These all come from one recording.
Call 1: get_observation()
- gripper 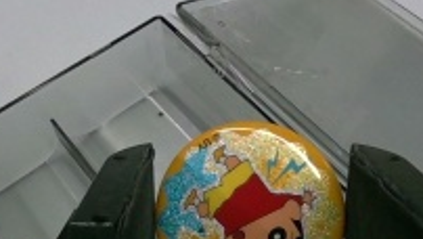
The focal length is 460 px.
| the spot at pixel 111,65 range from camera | 7.6 inches |
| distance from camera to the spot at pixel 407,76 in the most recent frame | 9.0 inches |
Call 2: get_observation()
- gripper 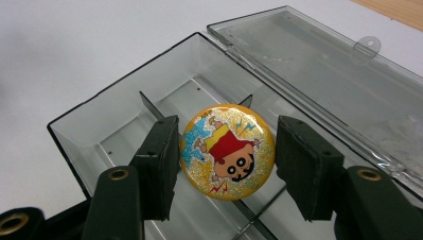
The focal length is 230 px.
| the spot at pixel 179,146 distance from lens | 3.9 inches |
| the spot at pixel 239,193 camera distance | 3.5 inches |
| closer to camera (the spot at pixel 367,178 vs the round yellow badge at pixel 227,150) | the spot at pixel 367,178 |
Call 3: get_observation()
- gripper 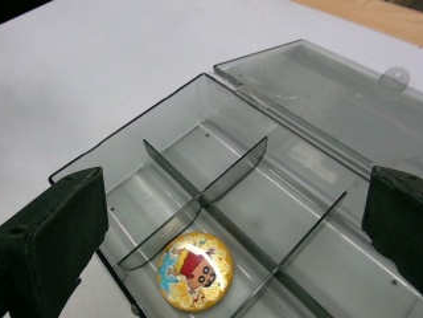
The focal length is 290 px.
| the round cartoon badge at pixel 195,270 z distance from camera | 6.3 inches |
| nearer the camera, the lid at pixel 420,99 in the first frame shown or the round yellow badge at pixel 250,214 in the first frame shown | the round yellow badge |
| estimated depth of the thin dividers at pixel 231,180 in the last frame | 7.3 inches |
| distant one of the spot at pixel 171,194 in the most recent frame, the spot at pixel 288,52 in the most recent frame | the spot at pixel 288,52 in the most recent frame |
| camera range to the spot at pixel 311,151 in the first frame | 3.7 inches |
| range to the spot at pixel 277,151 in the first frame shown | 3.6 inches |
